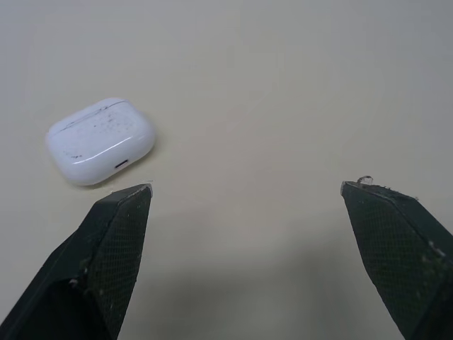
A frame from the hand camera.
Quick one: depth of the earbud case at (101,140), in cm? 13.6
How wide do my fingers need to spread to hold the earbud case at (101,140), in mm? 48
